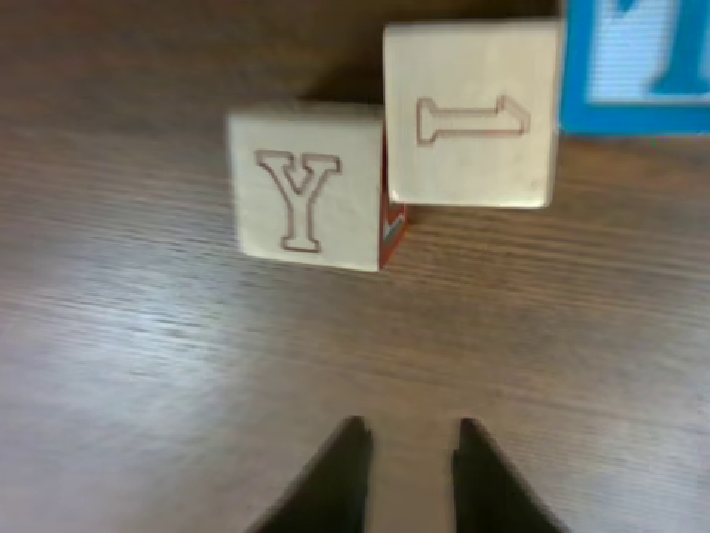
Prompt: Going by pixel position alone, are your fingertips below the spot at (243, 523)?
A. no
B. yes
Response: A. no

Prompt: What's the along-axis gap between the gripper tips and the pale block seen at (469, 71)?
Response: 19 mm.

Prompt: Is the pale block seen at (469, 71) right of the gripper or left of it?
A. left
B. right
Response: B. right

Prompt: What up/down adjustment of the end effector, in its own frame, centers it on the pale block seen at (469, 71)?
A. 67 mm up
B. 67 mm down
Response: A. 67 mm up

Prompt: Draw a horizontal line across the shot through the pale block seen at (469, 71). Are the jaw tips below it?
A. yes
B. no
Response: A. yes

